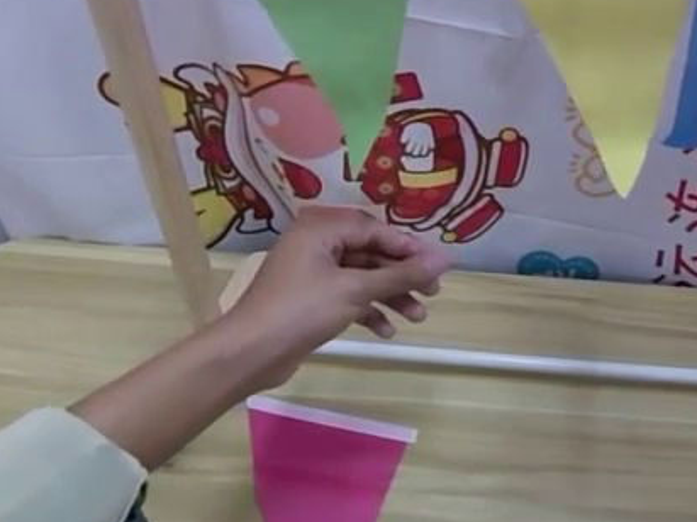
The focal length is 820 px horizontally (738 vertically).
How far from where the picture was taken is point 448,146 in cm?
69.3

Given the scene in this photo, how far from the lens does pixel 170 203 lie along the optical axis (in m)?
0.577

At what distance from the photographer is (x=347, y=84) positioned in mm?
465

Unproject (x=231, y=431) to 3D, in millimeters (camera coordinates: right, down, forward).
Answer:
(-84, 144, 679)

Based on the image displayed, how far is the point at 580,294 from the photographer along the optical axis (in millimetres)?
743

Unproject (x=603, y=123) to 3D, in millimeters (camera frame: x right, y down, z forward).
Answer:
(137, -84, 426)

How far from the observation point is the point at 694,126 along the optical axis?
1.360 feet

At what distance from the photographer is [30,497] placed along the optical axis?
405 mm

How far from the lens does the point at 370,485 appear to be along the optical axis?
2.057 feet

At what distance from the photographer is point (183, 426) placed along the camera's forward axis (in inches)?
18.24

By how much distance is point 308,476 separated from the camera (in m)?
0.637

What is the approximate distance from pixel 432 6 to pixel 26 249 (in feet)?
1.486

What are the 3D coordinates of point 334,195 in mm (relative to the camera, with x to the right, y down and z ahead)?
(-11, -64, 738)
